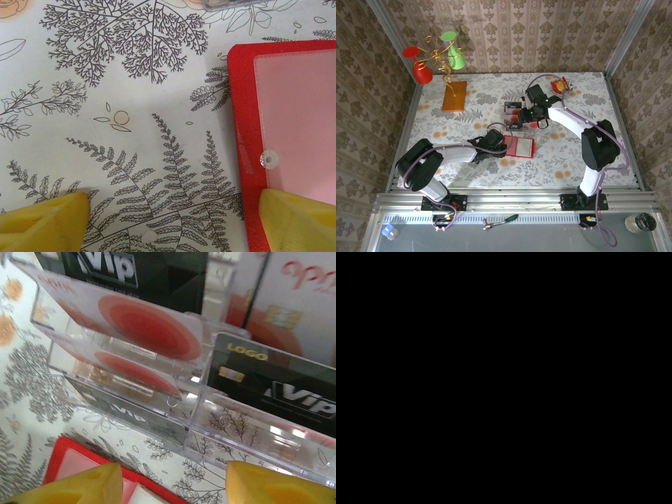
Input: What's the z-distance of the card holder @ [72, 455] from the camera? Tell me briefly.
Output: 8.0 in from the camera.
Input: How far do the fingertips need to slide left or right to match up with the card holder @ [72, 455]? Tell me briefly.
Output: Looks like 3.2 in left.
